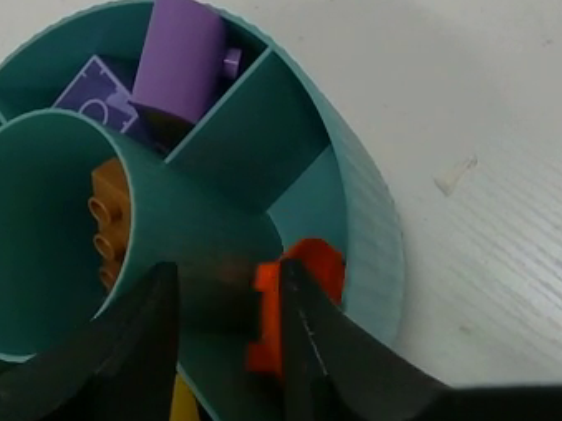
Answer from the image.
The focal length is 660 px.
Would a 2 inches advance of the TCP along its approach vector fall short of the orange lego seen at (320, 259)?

No

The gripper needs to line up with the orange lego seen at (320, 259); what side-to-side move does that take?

Close to 25 millimetres to the right.

